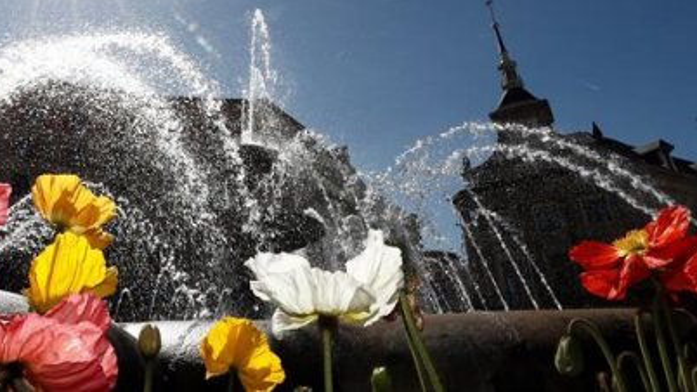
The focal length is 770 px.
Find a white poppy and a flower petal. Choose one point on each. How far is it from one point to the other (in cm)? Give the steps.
White poppy: at (330, 287), depth ≈ 44.1 cm
Flower petal: at (378, 273), depth ≈ 43.8 cm
Difference in the image plane ≈ 2.9 cm
Depth difference = 44.1 − 43.8 = 0.3 cm
Straight-line distance = √(difference in the image plane² + depth difference²) = √(2.9² + 0.3²) = 2.9 cm
